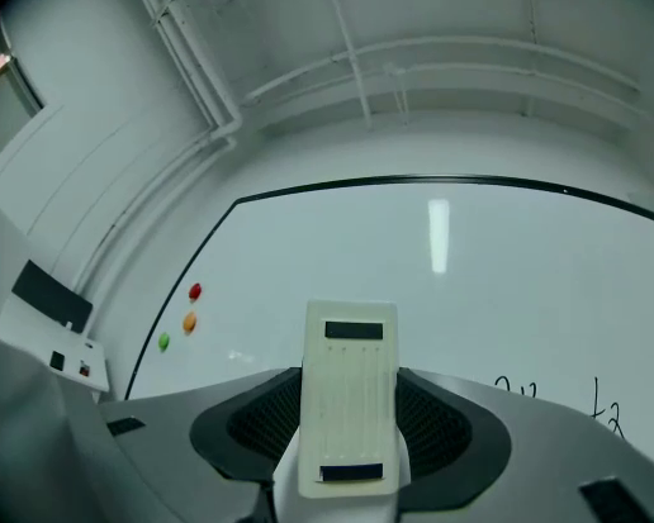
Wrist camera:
nearer the camera, the spot at pixel (359, 151) or the flat cream plastic eraser at (350, 386)	the flat cream plastic eraser at (350, 386)
camera-to-spot at pixel (356, 348) distance	10cm
deeper of the spot at pixel (342, 274) and the spot at pixel (359, 450)	the spot at pixel (342, 274)
range to the spot at pixel (266, 258)	26cm
straight-line distance the flat cream plastic eraser at (350, 386) to the spot at pixel (266, 258)	21cm
camera-to-spot at pixel (333, 163) distance	112cm
